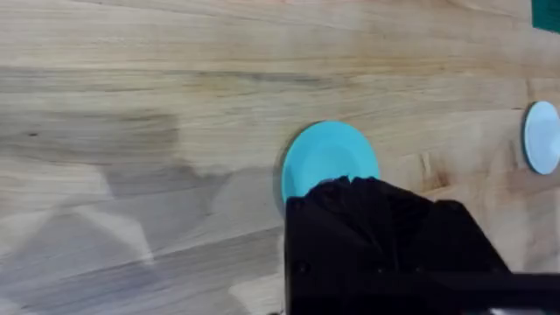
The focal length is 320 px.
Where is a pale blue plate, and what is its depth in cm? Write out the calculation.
Pixel: (542, 138)
Edges: (540, 101), (540, 174)
Apparent size = 174 - 101 = 73 px
True size ≈ 11.3 cm
Distance = focal length × true size / apparent size = 320 × 11.3 / 73 = 49.5 cm
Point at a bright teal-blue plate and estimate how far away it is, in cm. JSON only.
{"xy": [325, 157], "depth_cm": 30.3}
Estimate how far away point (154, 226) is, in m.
0.234
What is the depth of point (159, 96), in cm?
23.8
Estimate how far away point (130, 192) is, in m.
0.227
